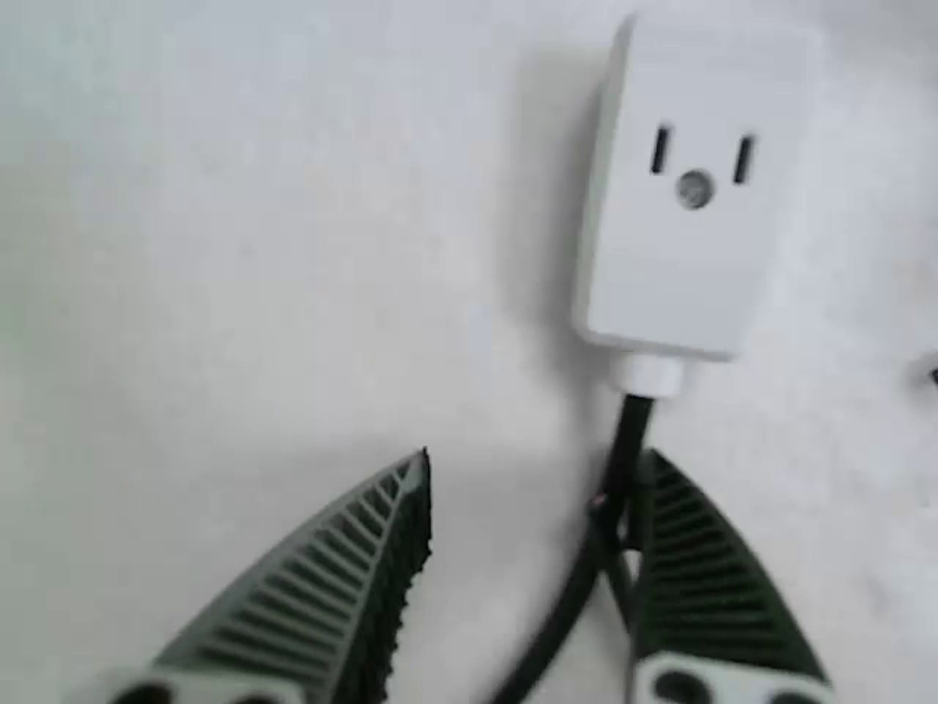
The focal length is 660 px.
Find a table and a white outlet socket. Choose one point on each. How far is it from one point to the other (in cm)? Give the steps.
Table: pixel (222, 222), depth: about 14.1 cm
White outlet socket: pixel (696, 191), depth: about 11.6 cm
Offset across the image: about 9.2 cm
Depth offset = 14.1 - 11.6 = 2.5 cm
Total distance = sqrt(offset across the image^2 + depth offset^2) = sqrt(9.2^2 + 2.5^2) = 9.5 cm
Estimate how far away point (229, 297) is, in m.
0.14
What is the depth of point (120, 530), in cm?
14.9
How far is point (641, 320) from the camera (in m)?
0.12
